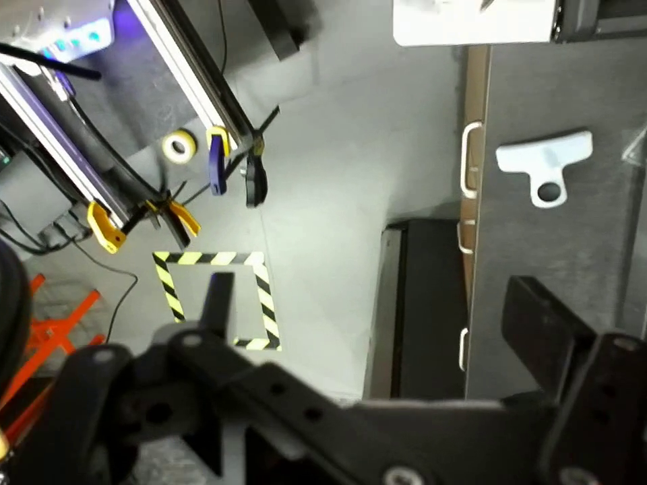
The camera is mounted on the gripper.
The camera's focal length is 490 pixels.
Camera-to-surface at (395, 421) range in centimeters? Reply in plain English. In camera coordinates, the surface at (395, 421) has a depth of 9 cm.
Next, the distance between the surface at (302, 172) and the surface at (416, 156). Report lengths in centimeters. Reply in plain English. The estimated distance from the surface at (416, 156) to the surface at (302, 172) is 37 cm.
camera to the surface at (302, 172) distance pls
Report lengths in centimeters. Reply in plain English. By my estimate, the surface at (302, 172) is 167 cm from the camera.
Give me the depth of the surface at (39, 191). Report lengths in centimeters. Reply in plain English. Along the camera's viewing axis, the surface at (39, 191) is 77 cm out.
Estimate the real-world distance between the surface at (575, 286) and the surface at (395, 421). Report lengths in centimeters. Reply in plain English. The straight-line distance between the surface at (575, 286) and the surface at (395, 421) is 64 cm.
